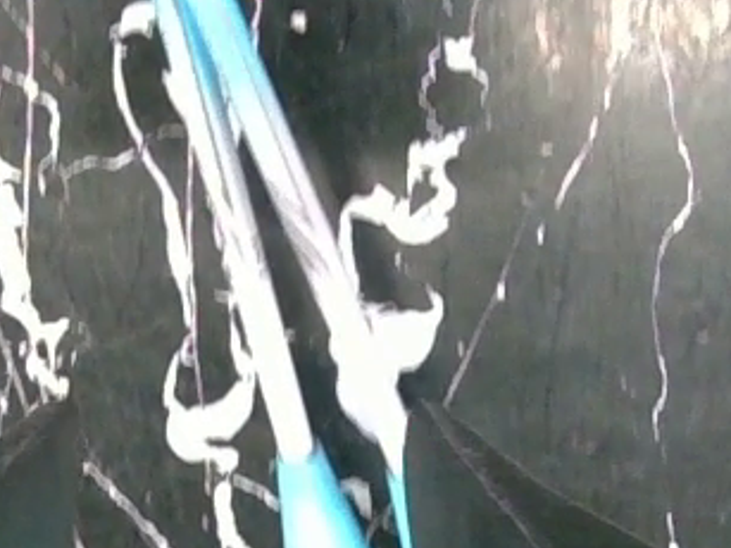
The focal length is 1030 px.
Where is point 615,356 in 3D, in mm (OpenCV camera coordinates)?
(50, 17, 214)

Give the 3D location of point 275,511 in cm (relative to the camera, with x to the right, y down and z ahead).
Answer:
(-2.2, 5.5, 23.8)

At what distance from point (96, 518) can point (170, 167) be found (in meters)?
0.10

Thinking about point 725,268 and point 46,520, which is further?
point 725,268

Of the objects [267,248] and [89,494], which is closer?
[267,248]

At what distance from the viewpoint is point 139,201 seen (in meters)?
0.20

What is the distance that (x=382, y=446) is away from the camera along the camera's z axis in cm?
22.7

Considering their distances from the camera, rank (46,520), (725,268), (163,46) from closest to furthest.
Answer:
1. (46,520)
2. (163,46)
3. (725,268)

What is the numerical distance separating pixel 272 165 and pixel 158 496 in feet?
0.30

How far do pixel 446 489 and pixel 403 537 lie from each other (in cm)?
12.9

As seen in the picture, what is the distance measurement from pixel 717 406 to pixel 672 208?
4.8 cm

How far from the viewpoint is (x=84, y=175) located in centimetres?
19.5

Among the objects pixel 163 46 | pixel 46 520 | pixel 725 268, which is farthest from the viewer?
pixel 725 268

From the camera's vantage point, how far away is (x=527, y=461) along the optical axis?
228 millimetres

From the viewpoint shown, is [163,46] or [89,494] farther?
[89,494]

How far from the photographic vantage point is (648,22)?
0.588ft

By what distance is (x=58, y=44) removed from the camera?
7.15 inches

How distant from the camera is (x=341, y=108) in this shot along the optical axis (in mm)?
188

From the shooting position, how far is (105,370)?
0.22 m

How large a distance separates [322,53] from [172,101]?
29 millimetres

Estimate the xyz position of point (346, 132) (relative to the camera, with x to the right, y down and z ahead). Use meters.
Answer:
(-0.004, -0.026, 0.190)

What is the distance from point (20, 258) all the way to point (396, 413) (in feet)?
0.28

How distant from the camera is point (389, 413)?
0.22 meters
